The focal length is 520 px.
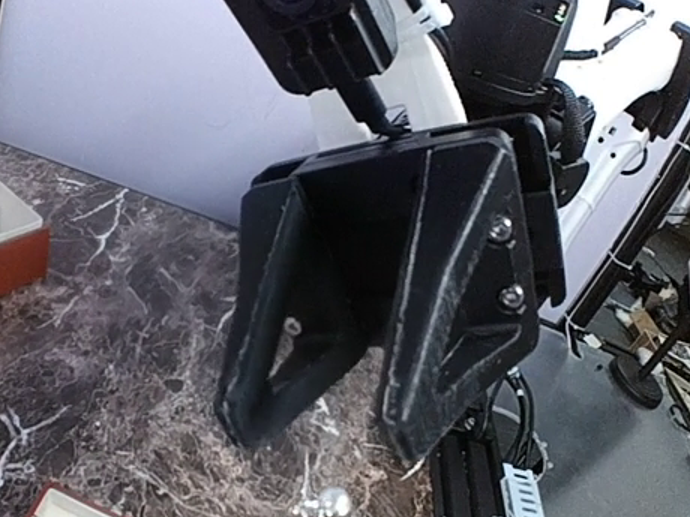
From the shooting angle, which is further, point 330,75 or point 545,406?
point 545,406

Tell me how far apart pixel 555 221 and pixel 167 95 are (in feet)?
2.011

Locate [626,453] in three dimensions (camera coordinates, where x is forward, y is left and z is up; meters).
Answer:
(0.576, -0.374, -0.250)

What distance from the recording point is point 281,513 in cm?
34.4

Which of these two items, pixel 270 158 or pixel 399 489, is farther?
pixel 270 158

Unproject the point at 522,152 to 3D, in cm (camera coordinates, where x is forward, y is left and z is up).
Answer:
(14.8, -5.4, 3.2)

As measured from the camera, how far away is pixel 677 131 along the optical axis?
630 mm

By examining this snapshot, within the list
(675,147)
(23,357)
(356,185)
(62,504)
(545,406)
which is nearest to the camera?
(356,185)

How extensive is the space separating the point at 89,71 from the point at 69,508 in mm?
592

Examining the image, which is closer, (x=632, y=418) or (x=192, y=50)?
(x=192, y=50)

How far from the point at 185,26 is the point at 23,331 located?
0.434 m

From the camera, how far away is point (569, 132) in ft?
0.850

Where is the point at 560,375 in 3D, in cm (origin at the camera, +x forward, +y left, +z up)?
(67.5, -30.7, -16.2)

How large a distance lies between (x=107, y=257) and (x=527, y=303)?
470 mm

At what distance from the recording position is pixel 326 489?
0.378 metres

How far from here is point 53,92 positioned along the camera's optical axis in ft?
2.113

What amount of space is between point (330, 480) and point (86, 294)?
0.282 m

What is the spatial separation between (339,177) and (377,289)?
4.1 centimetres

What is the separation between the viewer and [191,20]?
23.48 inches

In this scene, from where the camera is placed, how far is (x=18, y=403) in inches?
12.56

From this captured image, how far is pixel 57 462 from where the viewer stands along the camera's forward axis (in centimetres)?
29.8

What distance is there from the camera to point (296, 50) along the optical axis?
133 mm

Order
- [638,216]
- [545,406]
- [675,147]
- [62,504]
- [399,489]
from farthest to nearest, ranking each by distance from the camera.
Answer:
[638,216]
[675,147]
[545,406]
[399,489]
[62,504]
